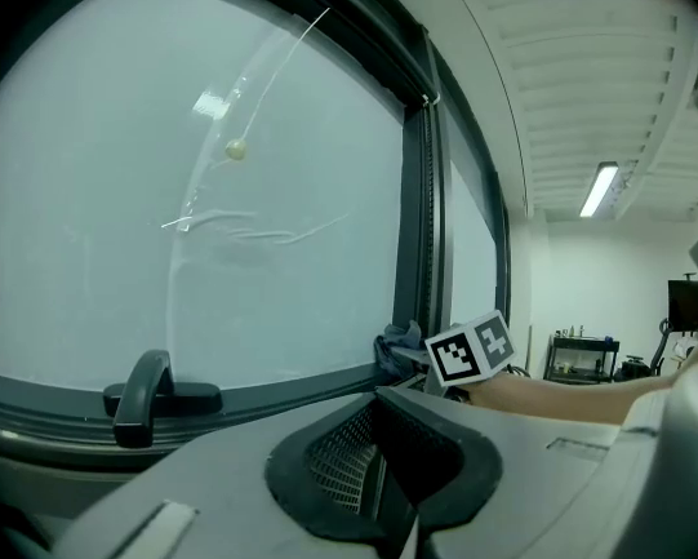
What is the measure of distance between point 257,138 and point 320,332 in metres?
0.30

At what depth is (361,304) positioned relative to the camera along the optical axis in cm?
36.2

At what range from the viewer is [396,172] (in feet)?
1.44

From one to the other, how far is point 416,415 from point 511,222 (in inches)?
104.03

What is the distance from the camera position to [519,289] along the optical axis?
1683mm

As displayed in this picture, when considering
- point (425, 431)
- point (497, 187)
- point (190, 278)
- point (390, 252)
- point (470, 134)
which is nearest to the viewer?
point (425, 431)

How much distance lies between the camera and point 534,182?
52.54 inches

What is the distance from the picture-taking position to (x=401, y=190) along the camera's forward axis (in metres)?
0.45

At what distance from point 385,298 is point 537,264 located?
2.37 m

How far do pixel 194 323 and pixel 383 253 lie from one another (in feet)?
1.13

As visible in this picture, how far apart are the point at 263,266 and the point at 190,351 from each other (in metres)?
0.14

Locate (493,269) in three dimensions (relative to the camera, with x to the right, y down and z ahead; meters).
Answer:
(1.141, -0.091, 1.311)

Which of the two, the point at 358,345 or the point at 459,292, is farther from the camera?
the point at 459,292

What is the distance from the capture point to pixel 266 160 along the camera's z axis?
0.24m

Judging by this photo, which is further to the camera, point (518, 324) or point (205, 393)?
point (518, 324)

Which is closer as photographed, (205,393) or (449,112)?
(205,393)

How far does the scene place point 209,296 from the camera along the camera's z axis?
0.667 ft

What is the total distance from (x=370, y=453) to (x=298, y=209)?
293mm

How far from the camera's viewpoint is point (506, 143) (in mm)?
1131

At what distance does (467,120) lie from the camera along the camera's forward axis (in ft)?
3.57

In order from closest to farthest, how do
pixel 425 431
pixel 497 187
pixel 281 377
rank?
pixel 425 431 < pixel 281 377 < pixel 497 187

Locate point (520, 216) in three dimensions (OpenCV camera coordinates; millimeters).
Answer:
(1981, -766, 1740)

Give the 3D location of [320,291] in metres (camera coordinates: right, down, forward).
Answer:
(-0.045, 0.018, 0.305)
